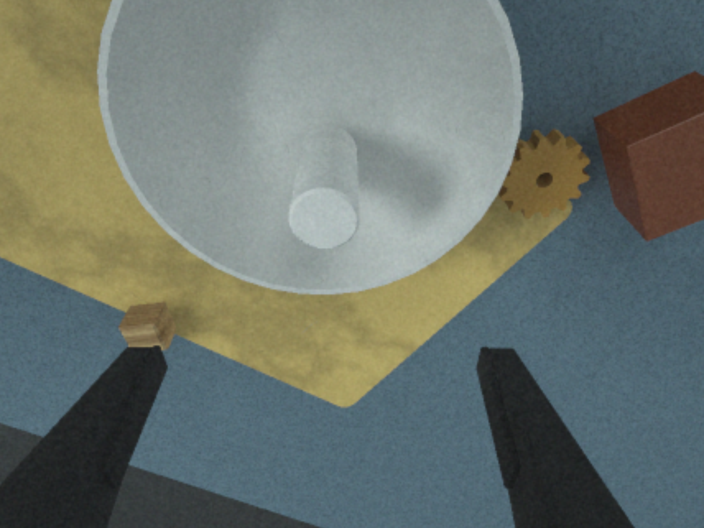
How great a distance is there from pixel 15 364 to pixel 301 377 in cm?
19.1

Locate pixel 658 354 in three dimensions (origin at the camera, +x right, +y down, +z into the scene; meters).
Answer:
(0.217, 0.064, 0.334)

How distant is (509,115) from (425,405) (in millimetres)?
244

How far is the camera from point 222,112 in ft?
0.723

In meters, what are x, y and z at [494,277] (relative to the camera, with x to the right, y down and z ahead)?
(0.086, 0.008, 0.288)

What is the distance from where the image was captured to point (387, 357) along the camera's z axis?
32.9 cm

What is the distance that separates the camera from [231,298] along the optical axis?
0.970 feet

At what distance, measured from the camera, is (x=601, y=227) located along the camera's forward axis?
0.270m

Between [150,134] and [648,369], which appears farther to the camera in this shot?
[648,369]

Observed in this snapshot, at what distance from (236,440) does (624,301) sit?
0.991 feet

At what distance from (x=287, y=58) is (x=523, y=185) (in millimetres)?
128

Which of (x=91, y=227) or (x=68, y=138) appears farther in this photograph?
(x=91, y=227)

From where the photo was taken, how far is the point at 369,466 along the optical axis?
412mm

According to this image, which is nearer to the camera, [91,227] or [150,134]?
[150,134]

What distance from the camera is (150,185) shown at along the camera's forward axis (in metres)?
0.203

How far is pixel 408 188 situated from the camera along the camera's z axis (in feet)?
0.765

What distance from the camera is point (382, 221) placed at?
0.782ft
